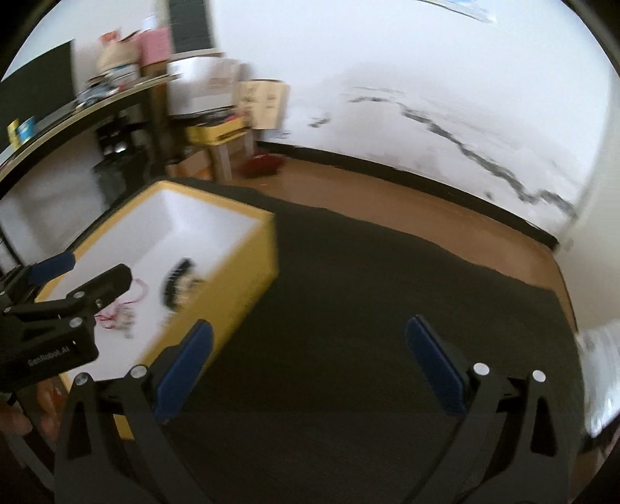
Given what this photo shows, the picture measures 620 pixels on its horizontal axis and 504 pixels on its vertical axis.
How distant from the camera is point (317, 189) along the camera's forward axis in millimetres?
1378

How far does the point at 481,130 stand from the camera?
0.99m

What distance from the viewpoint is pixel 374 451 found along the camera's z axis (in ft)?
0.61

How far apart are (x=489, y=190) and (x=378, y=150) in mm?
808

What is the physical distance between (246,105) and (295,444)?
1.71 metres

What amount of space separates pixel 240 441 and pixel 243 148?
1.54m

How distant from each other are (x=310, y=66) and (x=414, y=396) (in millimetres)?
1641

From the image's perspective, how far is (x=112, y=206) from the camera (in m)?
1.00

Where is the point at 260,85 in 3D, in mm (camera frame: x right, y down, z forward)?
(-320, -1065, 1196)

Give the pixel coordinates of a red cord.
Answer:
(116,308)

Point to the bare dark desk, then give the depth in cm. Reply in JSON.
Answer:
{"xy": [368, 310], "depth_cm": 31.8}

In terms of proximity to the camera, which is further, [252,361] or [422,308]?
[422,308]

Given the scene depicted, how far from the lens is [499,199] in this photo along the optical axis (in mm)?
1190

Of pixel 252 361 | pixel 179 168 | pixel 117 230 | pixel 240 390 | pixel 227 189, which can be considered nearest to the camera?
pixel 240 390

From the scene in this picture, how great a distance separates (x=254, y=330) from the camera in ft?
0.95

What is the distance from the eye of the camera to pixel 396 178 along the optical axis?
4.784 feet

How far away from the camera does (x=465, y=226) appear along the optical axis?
1212mm

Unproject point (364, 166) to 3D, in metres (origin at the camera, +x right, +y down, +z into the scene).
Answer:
(0.353, -0.592, 1.493)

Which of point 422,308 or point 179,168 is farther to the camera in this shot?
point 179,168
